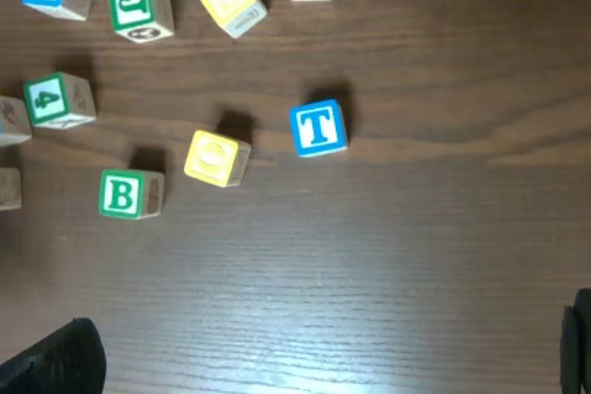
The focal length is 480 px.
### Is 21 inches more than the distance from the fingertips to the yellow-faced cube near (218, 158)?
yes

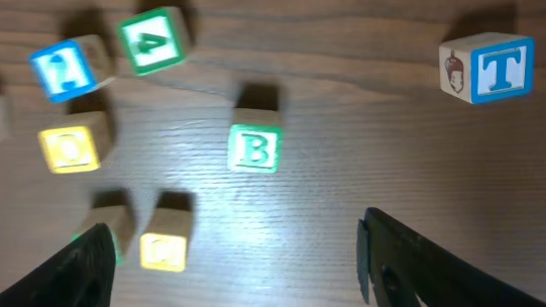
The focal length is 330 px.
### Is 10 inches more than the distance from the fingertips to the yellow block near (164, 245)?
yes

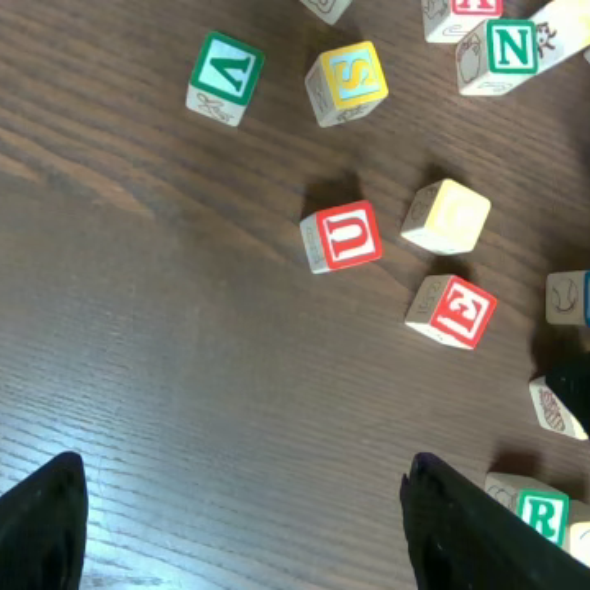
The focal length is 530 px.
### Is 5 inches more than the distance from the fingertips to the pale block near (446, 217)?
no

